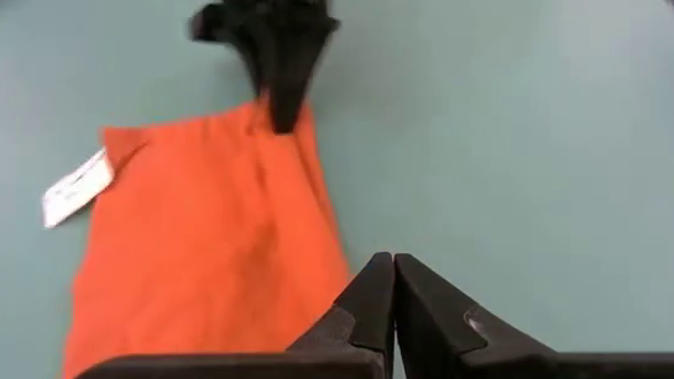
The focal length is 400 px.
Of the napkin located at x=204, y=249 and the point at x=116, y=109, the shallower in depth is the napkin located at x=204, y=249.
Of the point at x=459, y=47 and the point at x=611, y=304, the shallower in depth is the point at x=611, y=304.
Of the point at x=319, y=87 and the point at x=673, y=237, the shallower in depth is the point at x=673, y=237.
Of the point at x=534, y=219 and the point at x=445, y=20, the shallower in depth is the point at x=534, y=219.
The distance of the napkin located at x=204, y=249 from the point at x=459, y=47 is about 28cm.
